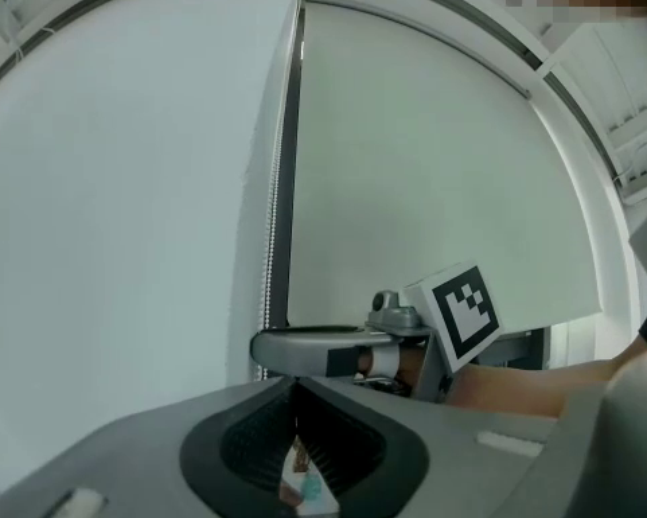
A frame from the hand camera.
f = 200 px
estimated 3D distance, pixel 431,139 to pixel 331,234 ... 33.8cm
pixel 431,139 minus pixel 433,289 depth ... 26.2cm
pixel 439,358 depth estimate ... 13.5cm
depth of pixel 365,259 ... 29.9cm
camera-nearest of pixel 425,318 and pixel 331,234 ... pixel 425,318
